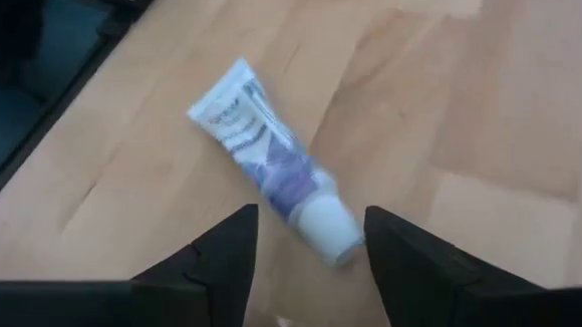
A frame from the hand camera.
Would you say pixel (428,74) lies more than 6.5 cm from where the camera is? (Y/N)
Y
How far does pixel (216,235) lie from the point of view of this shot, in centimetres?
8.0 cm
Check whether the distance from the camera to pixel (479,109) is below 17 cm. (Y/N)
Y
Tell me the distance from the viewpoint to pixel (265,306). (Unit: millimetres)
113 mm
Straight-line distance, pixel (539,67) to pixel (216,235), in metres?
0.138 m
